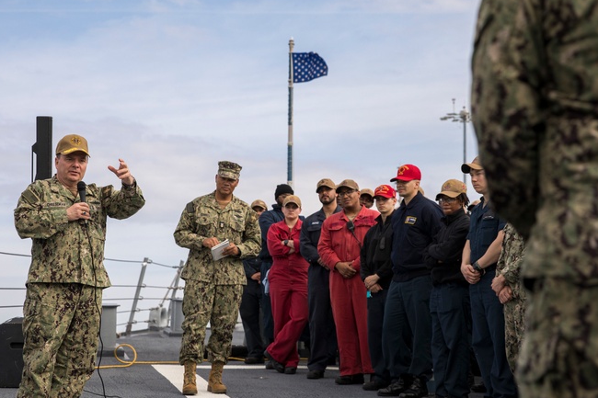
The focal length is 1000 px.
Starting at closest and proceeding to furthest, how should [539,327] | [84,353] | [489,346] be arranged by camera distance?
[539,327] < [84,353] < [489,346]

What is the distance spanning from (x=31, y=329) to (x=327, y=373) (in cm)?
676

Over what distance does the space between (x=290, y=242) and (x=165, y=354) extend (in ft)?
9.15

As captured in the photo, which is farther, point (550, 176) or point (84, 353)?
point (84, 353)

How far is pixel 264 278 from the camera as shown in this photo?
49.0 ft

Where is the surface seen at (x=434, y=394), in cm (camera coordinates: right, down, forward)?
(132, 191, 972)

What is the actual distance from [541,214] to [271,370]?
11236 millimetres

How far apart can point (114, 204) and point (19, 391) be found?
152cm

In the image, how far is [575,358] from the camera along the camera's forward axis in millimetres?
2149

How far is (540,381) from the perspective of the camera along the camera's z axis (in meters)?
2.20

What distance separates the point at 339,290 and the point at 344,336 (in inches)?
21.9

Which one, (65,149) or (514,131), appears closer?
(514,131)

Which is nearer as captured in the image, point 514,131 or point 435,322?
point 514,131

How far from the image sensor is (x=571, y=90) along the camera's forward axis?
2.26 meters

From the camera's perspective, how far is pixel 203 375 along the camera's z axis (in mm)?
11895

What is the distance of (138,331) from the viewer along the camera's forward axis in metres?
20.2

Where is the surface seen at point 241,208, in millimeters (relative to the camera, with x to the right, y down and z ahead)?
(-593, 95, 10273)

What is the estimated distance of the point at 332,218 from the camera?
11888 millimetres

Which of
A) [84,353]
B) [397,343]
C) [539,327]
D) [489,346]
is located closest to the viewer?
[539,327]

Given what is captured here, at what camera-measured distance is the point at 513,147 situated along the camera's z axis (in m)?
2.34

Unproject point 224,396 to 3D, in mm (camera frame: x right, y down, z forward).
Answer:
(-729, 1922, 9725)

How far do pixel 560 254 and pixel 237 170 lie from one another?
26.7ft

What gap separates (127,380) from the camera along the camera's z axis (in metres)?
10.9
